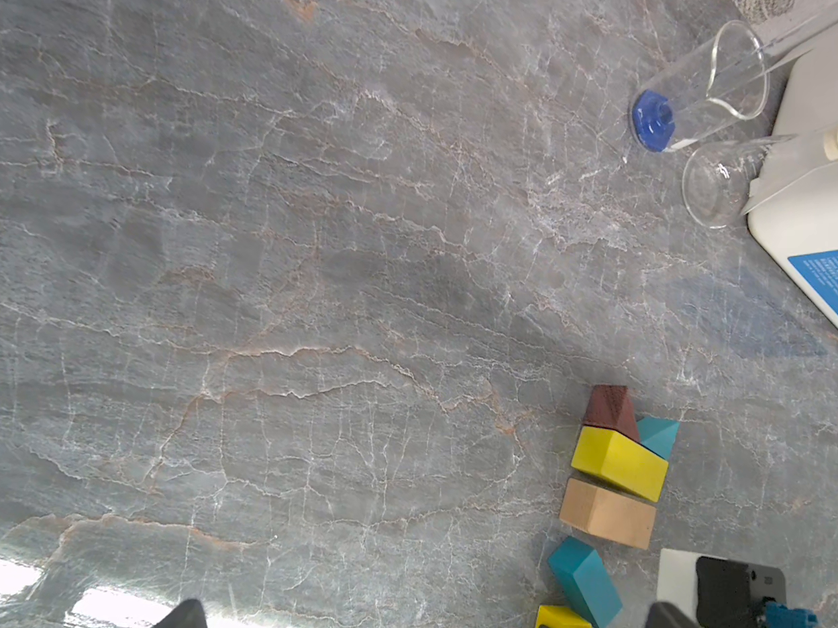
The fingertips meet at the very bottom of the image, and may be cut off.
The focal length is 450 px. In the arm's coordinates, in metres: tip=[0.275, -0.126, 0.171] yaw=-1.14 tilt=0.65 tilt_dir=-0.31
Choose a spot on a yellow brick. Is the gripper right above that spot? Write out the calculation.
Yellow brick: at (618, 462)
Going straight down, the gripper lands at: (282, 473)
Offset right in the picture ≈ 0.212 m
Offset up in the picture ≈ -0.008 m, ignoring height (the point only appears above the landing spot because of the viewpoint)
Picture right, in the arm's axes = (cos(yaw), sin(yaw)) = (cos(-1.14), sin(-1.14)) = (0.418, -0.909)
Picture up, in the arm's axes = (-sin(yaw), cos(yaw)) = (0.909, 0.418)
Move = offset right × picture right + offset up × picture up = 0.212 × (0.418, -0.909) + (-0.008) × (0.909, 0.418) = (0.081, -0.196) m
New position = tip + move = (0.275, -0.126) + (0.081, -0.196) = (0.356, -0.322) m
Distance to move = √(0.081² + (-0.196)²) = 0.212 m
Lined up (within 0.02 m)? 0.212 ≥ 0.02, so no
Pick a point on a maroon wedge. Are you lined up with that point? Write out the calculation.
Maroon wedge: at (608, 405)
Going straight down, the gripper lands at: (282, 473)
Offset right in the picture ≈ 0.216 m
Offset up in the picture ≈ 0.027 m
Picture right, in the arm's axes = (cos(yaw), sin(yaw)) = (cos(-1.14), sin(-1.14)) = (0.418, -0.909)
Picture up, in the arm's axes = (-sin(yaw), cos(yaw)) = (0.909, 0.418)
Move = offset right × picture right + offset up × picture up = 0.216 × (0.418, -0.909) + 0.027 × (0.909, 0.418) = (0.115, -0.185) m
New position = tip + move = (0.275, -0.126) + (0.115, -0.185) = (0.390, -0.311) m
Distance to move = √(0.115² + (-0.185)²) = 0.218 m
Lined up (within 0.02 m)? 0.218 ≥ 0.02, so no
